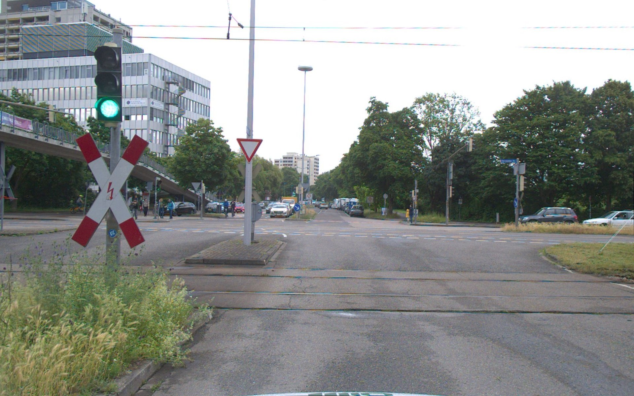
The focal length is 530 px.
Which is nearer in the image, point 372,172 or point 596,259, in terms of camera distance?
point 596,259

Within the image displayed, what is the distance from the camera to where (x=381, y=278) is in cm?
1155

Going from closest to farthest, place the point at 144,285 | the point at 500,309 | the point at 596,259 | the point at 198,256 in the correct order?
the point at 144,285 → the point at 500,309 → the point at 198,256 → the point at 596,259

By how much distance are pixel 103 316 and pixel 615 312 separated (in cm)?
726

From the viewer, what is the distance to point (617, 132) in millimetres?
51858

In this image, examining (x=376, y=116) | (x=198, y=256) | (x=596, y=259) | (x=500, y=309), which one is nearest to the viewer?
(x=500, y=309)

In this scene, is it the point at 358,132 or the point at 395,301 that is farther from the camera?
the point at 358,132

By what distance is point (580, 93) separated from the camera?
5320cm

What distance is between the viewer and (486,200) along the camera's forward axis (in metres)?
63.1

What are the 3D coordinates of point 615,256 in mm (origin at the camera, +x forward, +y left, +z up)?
(15689, -8622, -1734)

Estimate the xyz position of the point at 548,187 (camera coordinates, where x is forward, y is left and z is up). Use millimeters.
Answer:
(50543, -21461, 662)

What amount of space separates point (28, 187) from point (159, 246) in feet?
164

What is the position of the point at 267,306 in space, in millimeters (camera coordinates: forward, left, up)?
(8024, 816, -1607)

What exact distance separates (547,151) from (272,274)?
46350 millimetres

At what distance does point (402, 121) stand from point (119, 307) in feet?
207

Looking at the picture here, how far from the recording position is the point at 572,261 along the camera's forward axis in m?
14.3

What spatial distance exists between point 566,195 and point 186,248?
52159 mm

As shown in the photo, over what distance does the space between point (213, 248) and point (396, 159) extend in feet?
170

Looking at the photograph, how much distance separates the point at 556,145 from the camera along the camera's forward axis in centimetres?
5078

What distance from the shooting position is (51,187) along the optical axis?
61.7 meters

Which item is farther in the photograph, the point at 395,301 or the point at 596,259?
the point at 596,259

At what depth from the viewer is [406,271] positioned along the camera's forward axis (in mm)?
12942

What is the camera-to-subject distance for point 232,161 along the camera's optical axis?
179ft
